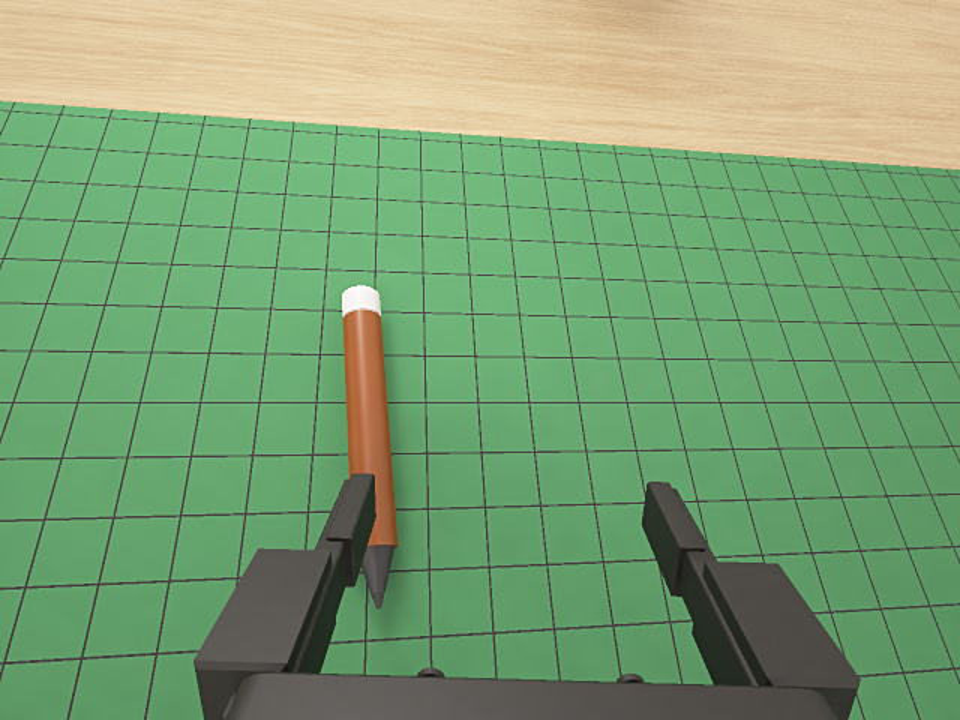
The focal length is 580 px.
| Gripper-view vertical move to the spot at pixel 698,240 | Up. |
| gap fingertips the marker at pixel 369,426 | 6 centimetres. |
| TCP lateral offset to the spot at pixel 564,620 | Right 2 centimetres. |
